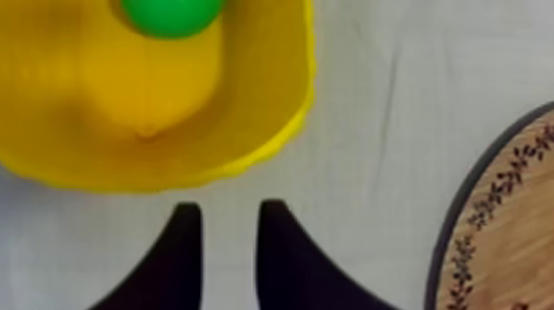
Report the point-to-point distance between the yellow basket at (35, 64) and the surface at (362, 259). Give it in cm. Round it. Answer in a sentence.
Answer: A string stretched from the yellow basket at (35, 64) to the surface at (362, 259) would measure 28 cm.
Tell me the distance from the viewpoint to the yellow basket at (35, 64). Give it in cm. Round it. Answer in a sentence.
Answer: The yellow basket at (35, 64) is at a depth of 32 cm.
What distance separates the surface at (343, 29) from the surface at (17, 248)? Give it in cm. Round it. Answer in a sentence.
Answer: A straight line from the surface at (343, 29) to the surface at (17, 248) would be 30 cm long.
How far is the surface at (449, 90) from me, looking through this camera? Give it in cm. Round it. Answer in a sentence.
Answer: The surface at (449, 90) lies at roughly 42 cm from the camera.
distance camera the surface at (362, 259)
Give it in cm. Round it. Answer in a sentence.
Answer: The surface at (362, 259) appears at a camera distance of 41 cm.
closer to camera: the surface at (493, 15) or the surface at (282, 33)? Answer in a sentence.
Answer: In this photo, of the surface at (493, 15) and the surface at (282, 33), the one closer to the camera is the surface at (282, 33).
